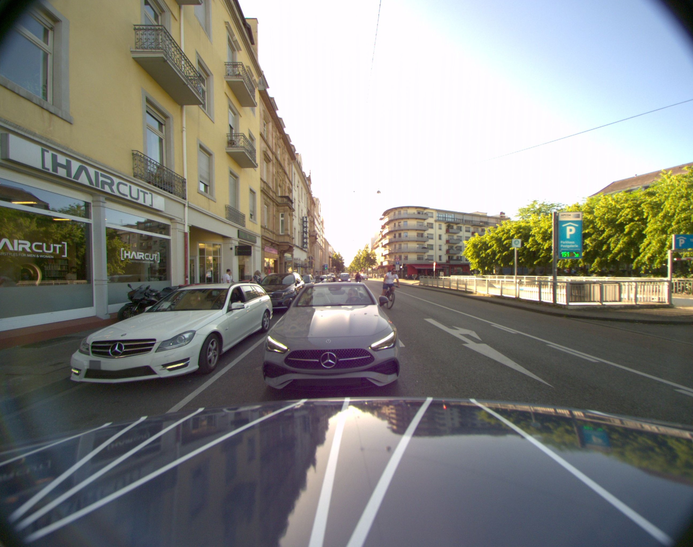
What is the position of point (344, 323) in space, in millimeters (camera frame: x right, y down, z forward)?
(-53, 706, 3647)

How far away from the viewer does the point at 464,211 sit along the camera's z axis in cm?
6725

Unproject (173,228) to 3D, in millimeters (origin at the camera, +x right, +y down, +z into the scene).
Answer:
(-6868, -1870, 9562)

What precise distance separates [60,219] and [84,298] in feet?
6.77

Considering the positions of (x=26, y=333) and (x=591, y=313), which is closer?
(x=26, y=333)

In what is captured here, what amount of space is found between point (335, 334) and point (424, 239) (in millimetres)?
61623

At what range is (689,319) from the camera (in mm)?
7830

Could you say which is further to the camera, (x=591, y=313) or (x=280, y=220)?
(x=280, y=220)

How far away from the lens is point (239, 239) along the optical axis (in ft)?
49.9

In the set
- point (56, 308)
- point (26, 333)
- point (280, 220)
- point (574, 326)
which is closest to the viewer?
point (26, 333)

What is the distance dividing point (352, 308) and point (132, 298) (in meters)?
6.59

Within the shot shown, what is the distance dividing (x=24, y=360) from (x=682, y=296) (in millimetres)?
26623

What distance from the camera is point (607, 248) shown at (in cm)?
1843

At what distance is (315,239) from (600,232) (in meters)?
37.5

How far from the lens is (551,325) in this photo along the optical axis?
25.4 feet

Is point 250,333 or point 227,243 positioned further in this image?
point 227,243

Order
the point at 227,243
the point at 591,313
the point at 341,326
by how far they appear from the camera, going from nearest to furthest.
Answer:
the point at 341,326 → the point at 591,313 → the point at 227,243

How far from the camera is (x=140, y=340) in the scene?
3502 millimetres

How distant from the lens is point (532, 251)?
27.1 metres

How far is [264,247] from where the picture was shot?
63.8 feet

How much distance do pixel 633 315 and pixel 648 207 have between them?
1267 centimetres

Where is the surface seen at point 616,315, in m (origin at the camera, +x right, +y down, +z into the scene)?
(9.61, 1.41, 8.70)

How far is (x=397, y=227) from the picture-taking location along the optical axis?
200 ft
